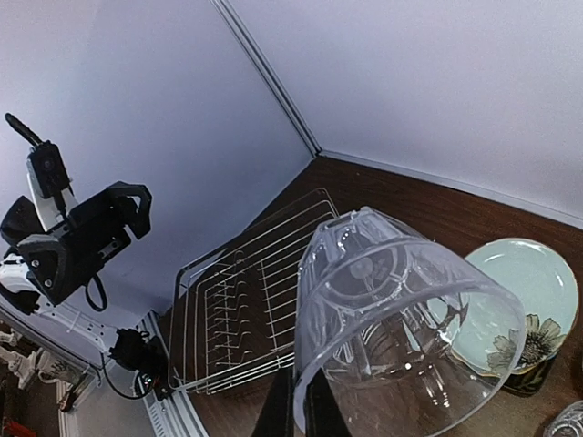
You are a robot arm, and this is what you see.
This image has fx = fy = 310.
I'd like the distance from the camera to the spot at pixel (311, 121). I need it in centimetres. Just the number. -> 90
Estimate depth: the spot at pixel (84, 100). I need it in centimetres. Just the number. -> 58
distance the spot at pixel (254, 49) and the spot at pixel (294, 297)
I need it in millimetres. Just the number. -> 659
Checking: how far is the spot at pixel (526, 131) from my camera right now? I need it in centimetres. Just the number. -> 39
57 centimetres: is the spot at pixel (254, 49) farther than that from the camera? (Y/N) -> Y
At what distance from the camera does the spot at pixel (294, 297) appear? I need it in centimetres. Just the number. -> 60
